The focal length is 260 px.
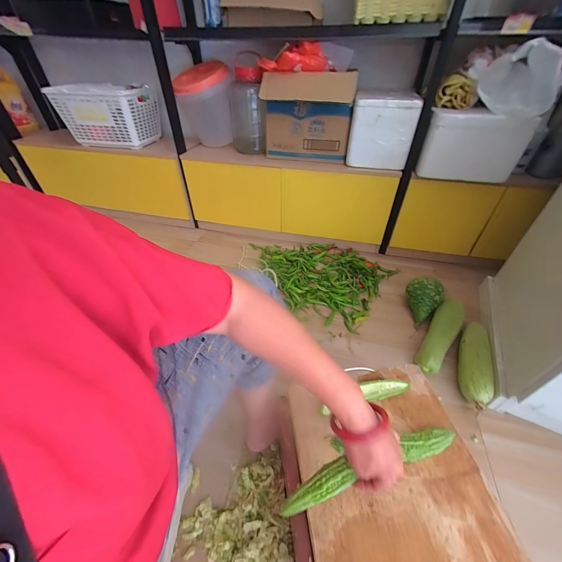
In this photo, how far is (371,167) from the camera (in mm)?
1012

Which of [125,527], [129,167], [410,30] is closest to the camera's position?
[125,527]

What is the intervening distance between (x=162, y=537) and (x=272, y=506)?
13.76 inches

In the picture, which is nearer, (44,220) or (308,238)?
(44,220)

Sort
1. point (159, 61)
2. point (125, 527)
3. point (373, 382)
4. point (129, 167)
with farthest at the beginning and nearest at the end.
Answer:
point (129, 167), point (159, 61), point (373, 382), point (125, 527)

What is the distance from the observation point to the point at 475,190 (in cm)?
96.4

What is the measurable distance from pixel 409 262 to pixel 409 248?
67mm

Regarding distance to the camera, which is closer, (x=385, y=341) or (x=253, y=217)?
(x=385, y=341)

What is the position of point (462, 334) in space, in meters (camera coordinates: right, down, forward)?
(0.599, 0.175, 0.853)

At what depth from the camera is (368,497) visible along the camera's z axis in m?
0.401

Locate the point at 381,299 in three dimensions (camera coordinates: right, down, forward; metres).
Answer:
(0.405, 0.074, 1.042)

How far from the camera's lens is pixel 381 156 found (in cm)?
97.6

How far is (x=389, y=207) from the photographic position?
1102mm

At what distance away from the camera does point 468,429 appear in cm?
68.3

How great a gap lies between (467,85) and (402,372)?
93.3 centimetres

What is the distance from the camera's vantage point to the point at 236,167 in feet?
3.909

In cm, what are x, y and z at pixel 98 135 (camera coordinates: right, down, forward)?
(-86.0, -68.6, 121.8)

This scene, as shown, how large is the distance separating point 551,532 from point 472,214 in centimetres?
94.7

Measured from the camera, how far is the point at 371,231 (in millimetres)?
1198

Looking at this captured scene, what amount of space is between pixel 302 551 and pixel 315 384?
25.9 centimetres

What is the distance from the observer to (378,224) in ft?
3.821

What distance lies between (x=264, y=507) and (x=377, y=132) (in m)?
1.152

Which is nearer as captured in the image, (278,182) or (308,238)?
(278,182)
